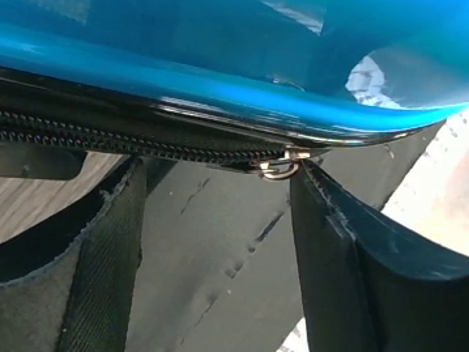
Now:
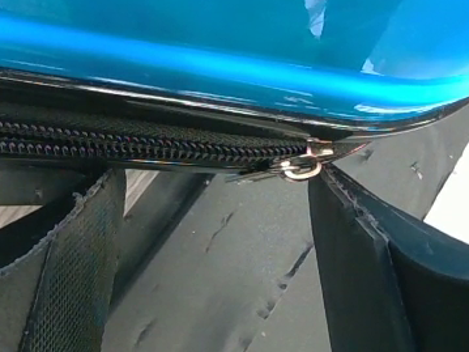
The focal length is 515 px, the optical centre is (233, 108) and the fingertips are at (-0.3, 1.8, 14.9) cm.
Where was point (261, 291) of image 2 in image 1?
[231, 252]
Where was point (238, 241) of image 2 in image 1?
[213, 205]
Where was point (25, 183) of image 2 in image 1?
[13, 158]
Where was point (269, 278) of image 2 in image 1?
[239, 241]
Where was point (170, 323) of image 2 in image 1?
[143, 277]
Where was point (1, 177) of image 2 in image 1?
out of view
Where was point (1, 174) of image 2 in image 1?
out of view
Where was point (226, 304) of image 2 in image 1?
[197, 262]
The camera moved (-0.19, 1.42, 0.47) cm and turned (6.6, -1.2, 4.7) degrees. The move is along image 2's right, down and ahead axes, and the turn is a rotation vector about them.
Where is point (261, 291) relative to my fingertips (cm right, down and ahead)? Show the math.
Same point in image 1: (231, 252)
Lens distortion: small
Corrected for the turn = (231, 252) rotated by (-6.6, 1.2, -4.7) degrees = (257, 318)
Parallax in y = 318 - 291 = 27 px
Pixels from centre = 318 - 108 = 210 px
Depth = (focal length × move down - pixels from centre × move ahead) / parallax = (515 × 1.42 - 210 × 0.47) / 27 = (731.3 - 98.7) / 27 = 632.6 / 27 = 23.4 cm
Right of the camera = (x - centre x) × depth / focal length = (261 - 233) × 23.4 / 515 = 1.3 cm
Down from the camera = (y - centre y) × depth / focal length = (291 - 108) × 23.4 / 515 = 8.3 cm
From the fingertips = (right, down, depth) - fingertips = (1.3, 8.3, 23.4) - (-0.3, 1.8, 14.9) = (1.6, 6.5, 8.5) cm
Would closing now pinch that exact spot? no
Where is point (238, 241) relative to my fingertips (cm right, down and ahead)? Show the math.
Same point in image 1: (213, 205)
Lens distortion: small
Corrected for the turn = (213, 205) rotated by (-6.6, 1.2, -4.7) degrees = (234, 269)
Parallax in y = 269 - 241 = 28 px
Pixels from centre = 269 - 108 = 161 px
Depth = (focal length × move down - pixels from centre × move ahead) / parallax = (515 × 1.42 - 161 × 0.47) / 28 = (731.3 - 75.67) / 28 = 655.63 / 28 = 23.4 cm
Right of the camera = (x - centre x) × depth / focal length = (238 - 233) × 23.4 / 515 = 0.2 cm
Down from the camera = (y - centre y) × depth / focal length = (241 - 108) × 23.4 / 515 = 6.0 cm
From the fingertips = (right, down, depth) - fingertips = (0.2, 6.0, 23.4) - (-0.3, 1.8, 14.9) = (0.5, 4.2, 8.5) cm
Would closing now pinch that exact spot? no
